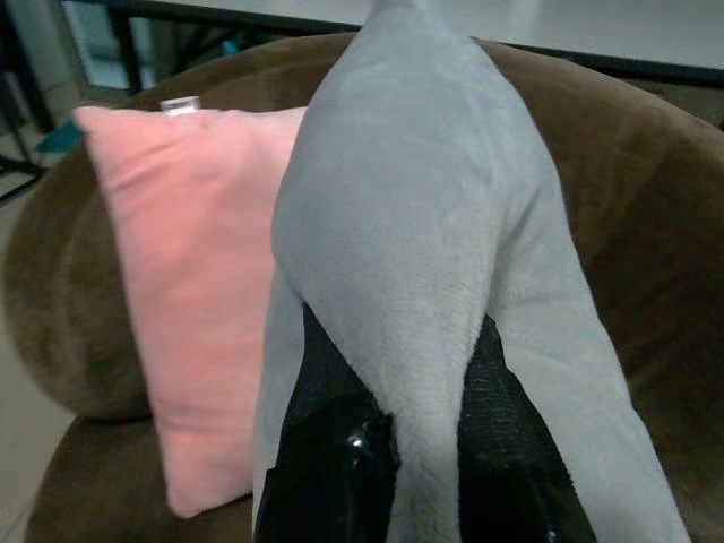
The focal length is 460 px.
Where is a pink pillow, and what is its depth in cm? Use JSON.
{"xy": [189, 181], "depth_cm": 40.9}
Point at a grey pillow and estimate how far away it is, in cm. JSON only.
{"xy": [421, 225], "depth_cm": 6.9}
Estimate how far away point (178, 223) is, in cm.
41.1
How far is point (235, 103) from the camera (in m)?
0.531
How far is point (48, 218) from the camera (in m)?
0.459
